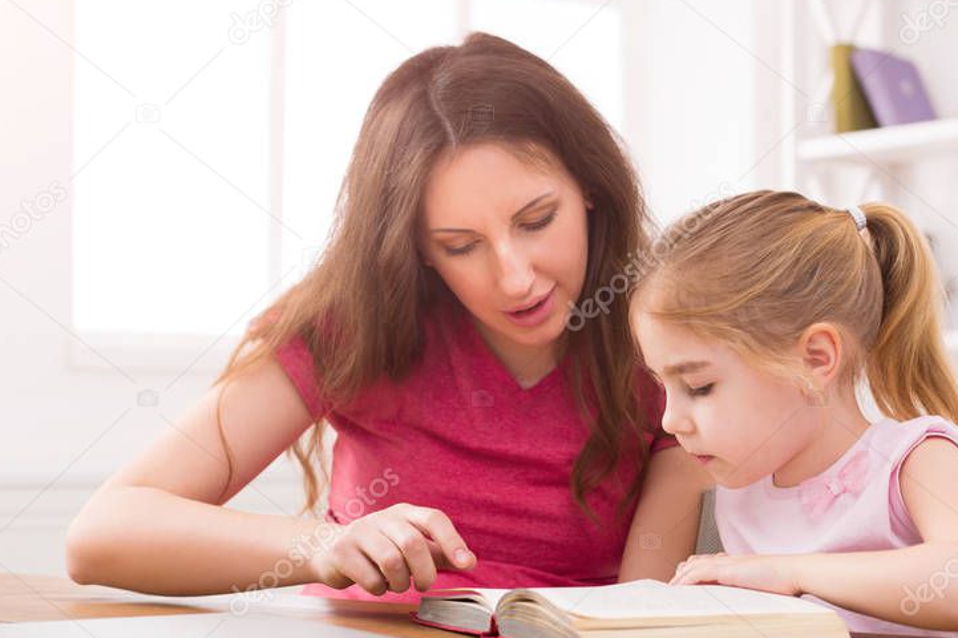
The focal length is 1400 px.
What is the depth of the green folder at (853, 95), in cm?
342.6
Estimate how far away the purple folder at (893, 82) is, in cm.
338.9
